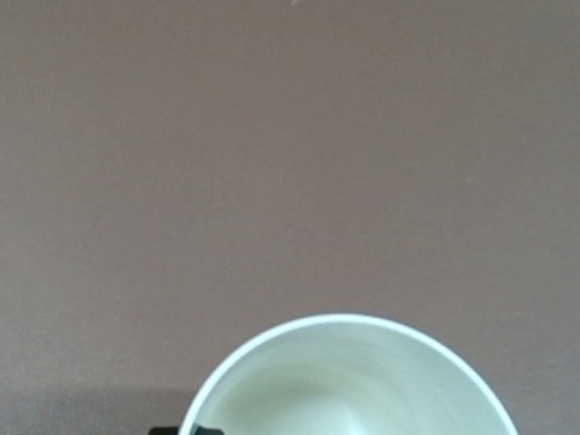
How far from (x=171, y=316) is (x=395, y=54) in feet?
0.538

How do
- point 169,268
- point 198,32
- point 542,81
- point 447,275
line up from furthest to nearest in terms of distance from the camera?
1. point 542,81
2. point 198,32
3. point 447,275
4. point 169,268

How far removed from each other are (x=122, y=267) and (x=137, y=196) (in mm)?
32

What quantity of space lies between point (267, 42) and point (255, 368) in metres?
0.177

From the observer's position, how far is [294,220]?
0.914ft

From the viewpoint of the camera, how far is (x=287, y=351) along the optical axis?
0.178 m

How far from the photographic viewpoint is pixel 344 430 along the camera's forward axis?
197 mm

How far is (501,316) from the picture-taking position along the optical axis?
279 millimetres

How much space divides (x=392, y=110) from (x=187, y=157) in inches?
3.81

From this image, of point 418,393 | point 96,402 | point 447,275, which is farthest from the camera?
point 447,275

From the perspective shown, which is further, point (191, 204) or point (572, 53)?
point (572, 53)

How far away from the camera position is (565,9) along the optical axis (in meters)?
0.347

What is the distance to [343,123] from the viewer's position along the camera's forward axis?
0.300m

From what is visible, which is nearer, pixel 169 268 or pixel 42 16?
pixel 169 268

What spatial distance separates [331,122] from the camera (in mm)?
299

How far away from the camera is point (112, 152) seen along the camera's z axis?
27.5 cm

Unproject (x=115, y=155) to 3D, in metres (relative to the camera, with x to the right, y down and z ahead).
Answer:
(-0.075, -0.026, 0.275)

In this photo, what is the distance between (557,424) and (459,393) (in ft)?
0.424

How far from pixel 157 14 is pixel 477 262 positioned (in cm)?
18.3

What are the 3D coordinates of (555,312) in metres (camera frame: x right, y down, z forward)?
(0.111, 0.040, 0.284)

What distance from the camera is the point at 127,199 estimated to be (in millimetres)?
269

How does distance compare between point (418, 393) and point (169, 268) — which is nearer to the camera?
point (418, 393)

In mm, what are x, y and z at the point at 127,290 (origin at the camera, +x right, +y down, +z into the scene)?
(-65, 29, 255)
